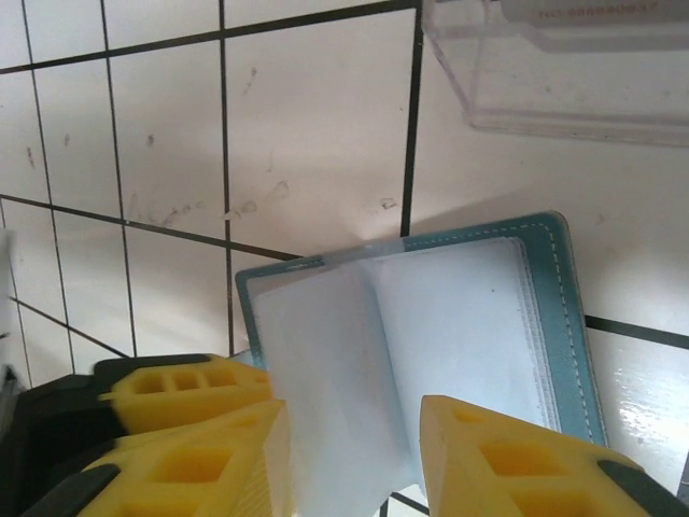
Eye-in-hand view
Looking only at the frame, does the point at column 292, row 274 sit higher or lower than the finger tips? Higher.
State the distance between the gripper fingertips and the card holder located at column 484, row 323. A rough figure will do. 6 centimeters.
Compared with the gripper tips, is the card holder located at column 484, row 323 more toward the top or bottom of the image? Top.
